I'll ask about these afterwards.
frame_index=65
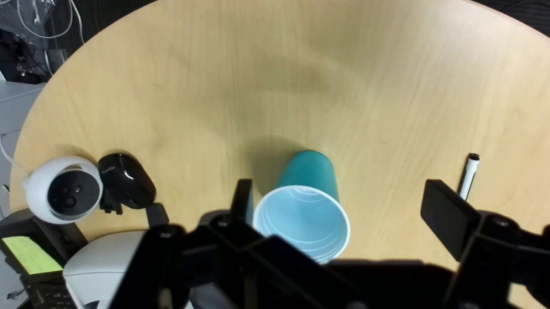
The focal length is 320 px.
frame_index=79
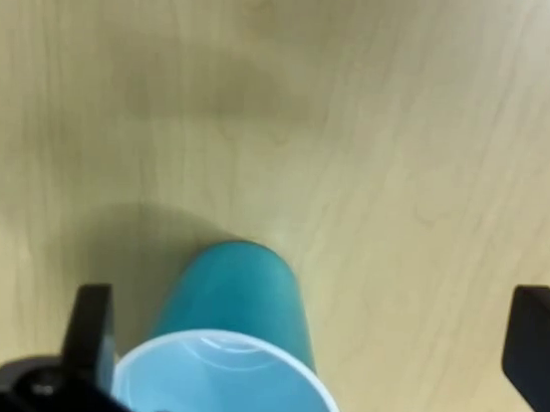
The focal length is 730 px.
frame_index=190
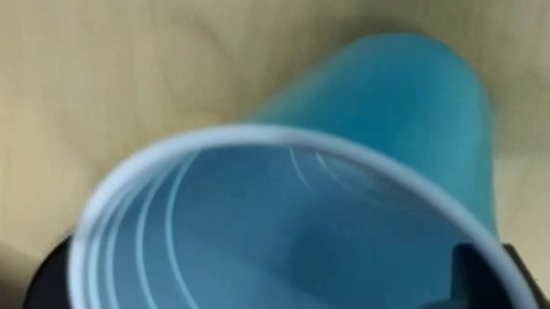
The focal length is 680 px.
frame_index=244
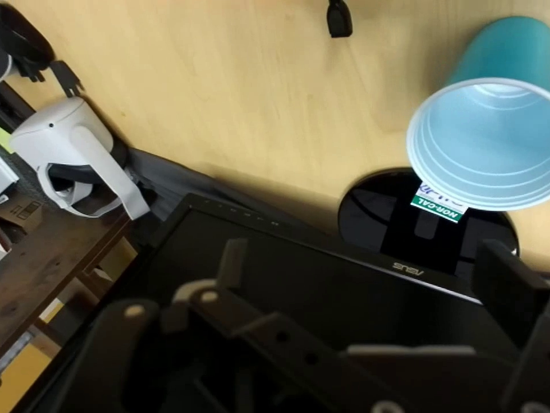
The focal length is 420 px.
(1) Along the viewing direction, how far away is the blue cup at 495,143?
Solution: Somewhere near 293 mm.
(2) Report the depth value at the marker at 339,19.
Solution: The marker at 339,19 sits about 345 mm away.
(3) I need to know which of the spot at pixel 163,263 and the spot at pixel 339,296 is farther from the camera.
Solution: The farther one is the spot at pixel 163,263.
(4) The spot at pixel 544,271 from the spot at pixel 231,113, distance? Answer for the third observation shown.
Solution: Straight line: 142 mm.
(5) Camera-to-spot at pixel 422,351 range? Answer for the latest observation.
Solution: 94 mm.
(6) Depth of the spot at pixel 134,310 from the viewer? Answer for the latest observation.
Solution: Close to 107 mm.
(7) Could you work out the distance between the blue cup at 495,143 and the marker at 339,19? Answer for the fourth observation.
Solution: Best guess: 158 mm.
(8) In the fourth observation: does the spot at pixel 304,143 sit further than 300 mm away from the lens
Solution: Yep.
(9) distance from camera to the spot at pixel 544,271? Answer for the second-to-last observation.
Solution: Looks like 260 mm.
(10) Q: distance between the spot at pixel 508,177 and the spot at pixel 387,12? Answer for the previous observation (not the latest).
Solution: The distance is about 77 mm.
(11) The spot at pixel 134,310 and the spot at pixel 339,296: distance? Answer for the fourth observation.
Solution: ~317 mm
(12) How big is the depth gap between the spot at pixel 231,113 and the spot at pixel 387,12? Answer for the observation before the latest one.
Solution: Just about 38 mm.
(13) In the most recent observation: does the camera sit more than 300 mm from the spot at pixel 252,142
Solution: Yep.
